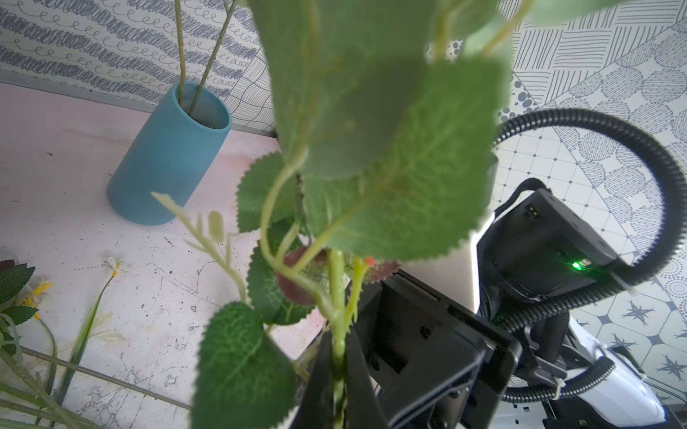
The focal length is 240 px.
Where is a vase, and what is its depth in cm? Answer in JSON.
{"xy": [173, 151], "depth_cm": 28.5}
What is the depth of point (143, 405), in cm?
29.3
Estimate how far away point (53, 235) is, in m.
0.300
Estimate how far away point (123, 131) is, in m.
0.418
